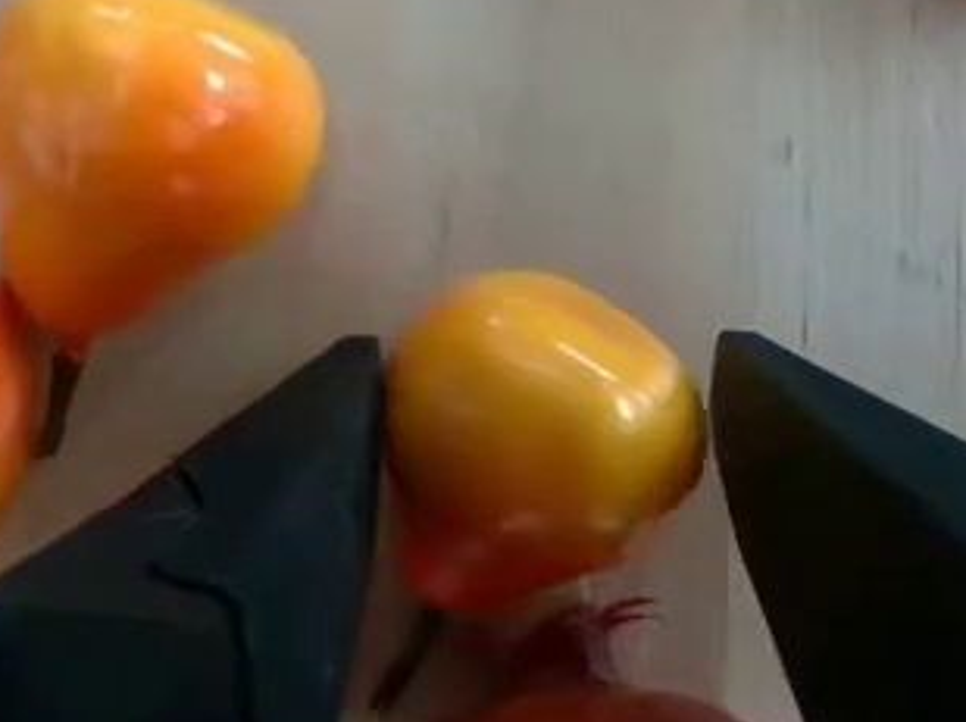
1. How broad is the yellow-orange fruit?
1) 3.0 centimeters
2) 1.8 centimeters
3) 5.1 centimeters
1) 3.0 centimeters
2. What's the distance to the yellow-orange fruit from the camera position?
1) 15.5 centimeters
2) 26.2 centimeters
3) 9.2 centimeters
4) 5.4 centimeters
3) 9.2 centimeters
